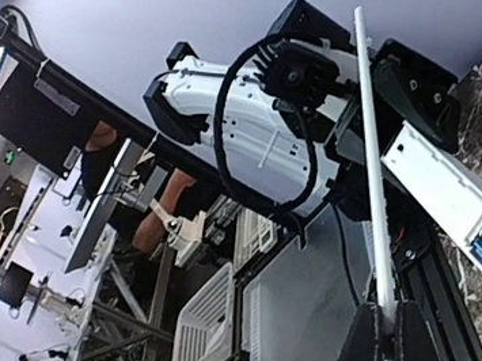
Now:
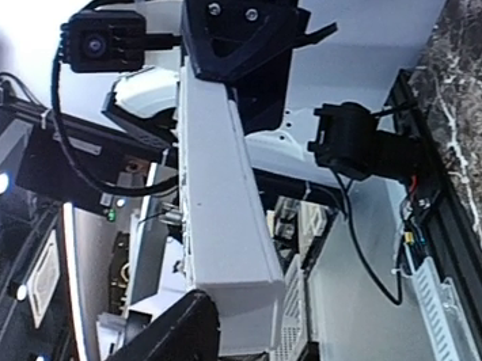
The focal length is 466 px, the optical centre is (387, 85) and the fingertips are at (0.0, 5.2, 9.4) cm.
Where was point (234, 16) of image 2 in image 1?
[424, 95]
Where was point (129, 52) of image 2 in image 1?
[317, 91]
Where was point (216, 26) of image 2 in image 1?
[414, 99]
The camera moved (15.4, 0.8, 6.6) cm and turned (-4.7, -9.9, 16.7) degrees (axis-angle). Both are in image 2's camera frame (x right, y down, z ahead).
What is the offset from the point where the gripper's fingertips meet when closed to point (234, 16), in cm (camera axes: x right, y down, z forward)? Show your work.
Match in image 1: (424, 95)
Lens distortion: small
Corrected for the turn = (424, 95) rotated by (4.7, 9.9, -16.7) degrees = (502, 34)
Parallax in x = 502 - 234 = 268 px
Pixels from centre = 502 - 387 = 115 px
Depth = (focal length · move right - pixels from centre · move ahead) / parallax = (466 · 15.4 - 115 · 6.6) / 268 = (7176.4 - 759) / 268 = 6417.4 / 268 = 23.9 cm
Right of the camera ≈ -8.3 cm
Down from the camera ≈ -3.7 cm
Offset = (right, down, depth) - fingertips = (-8.3, -3.7, 23.9) - (0.0, 5.2, 9.4) = (-8.3, -8.9, 14.5) cm
Between the fingers? no
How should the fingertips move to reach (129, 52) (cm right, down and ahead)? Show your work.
Match in image 1: (317, 91)
Lens distortion: too large to triangulate
Estimated depth ≈ 24.9 cm
Right of the camera ≈ -15.4 cm
Down from the camera ≈ -2.0 cm
Offset = (right, down, depth) - fingertips = (-15.4, -2.0, 24.9) - (0.0, 5.2, 9.4) = (-15.4, -7.2, 15.5) cm
Between the fingers? no
